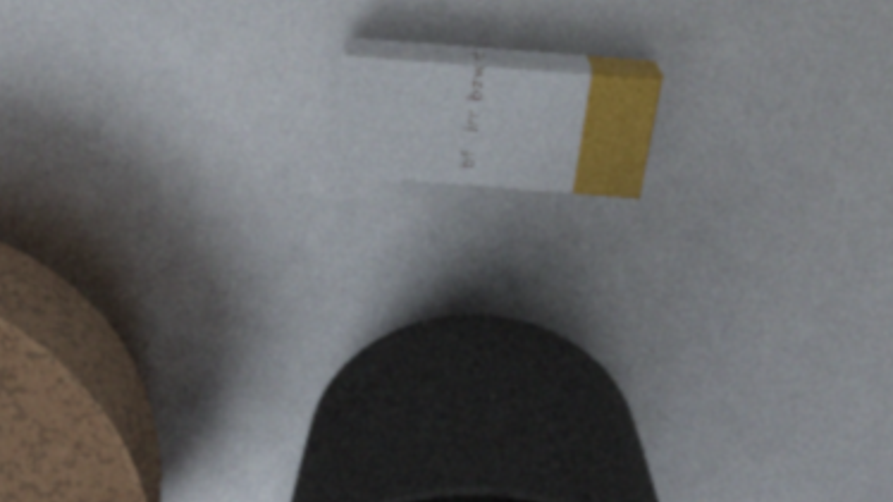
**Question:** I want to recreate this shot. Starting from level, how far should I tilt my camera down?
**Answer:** About 66 deg

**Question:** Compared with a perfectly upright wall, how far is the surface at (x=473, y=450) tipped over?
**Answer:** About 0 deg

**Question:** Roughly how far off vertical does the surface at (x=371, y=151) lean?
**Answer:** About 90 deg

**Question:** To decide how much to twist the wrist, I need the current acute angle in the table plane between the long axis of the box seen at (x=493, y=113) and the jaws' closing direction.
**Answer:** About 3 deg

